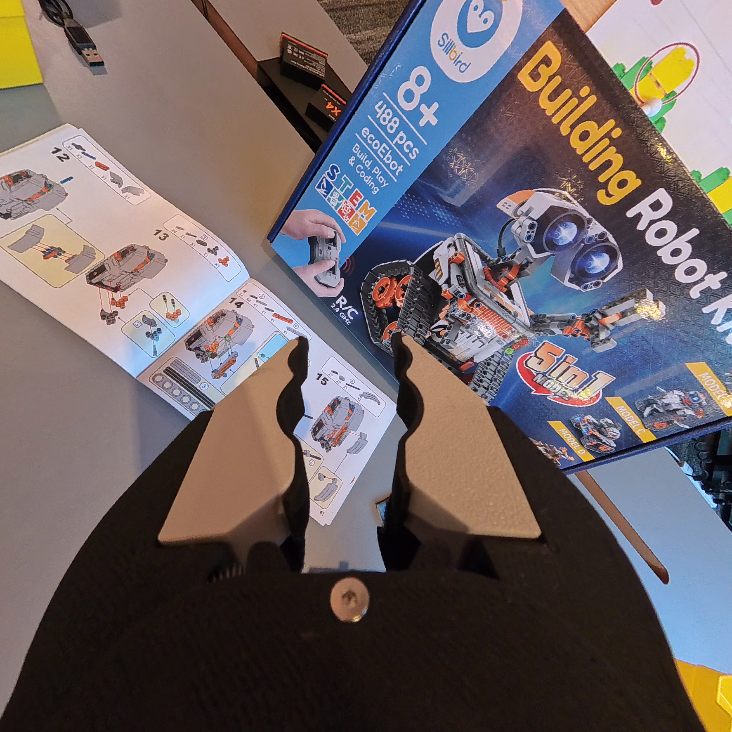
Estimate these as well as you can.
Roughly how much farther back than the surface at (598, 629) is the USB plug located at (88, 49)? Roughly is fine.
231mm
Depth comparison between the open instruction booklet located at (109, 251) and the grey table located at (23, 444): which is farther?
The open instruction booklet
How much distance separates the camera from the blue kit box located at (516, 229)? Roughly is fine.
216mm
